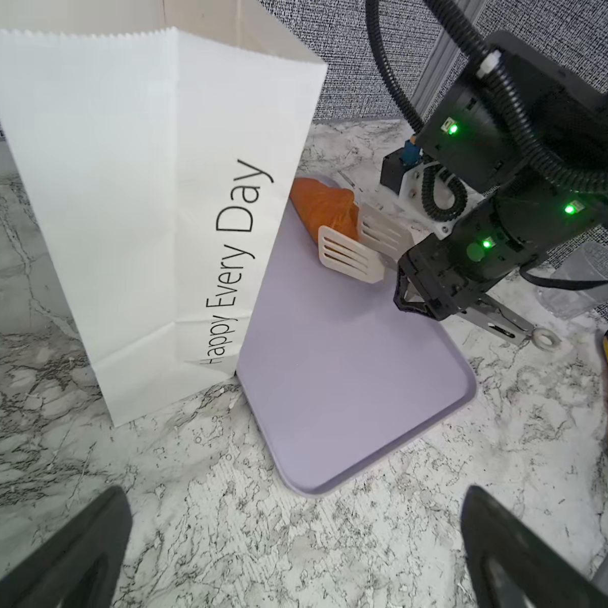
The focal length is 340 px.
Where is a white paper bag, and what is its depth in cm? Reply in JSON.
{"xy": [154, 100], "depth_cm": 11.3}
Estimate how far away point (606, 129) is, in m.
0.182
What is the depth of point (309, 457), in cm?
31.7
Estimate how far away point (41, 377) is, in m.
0.294
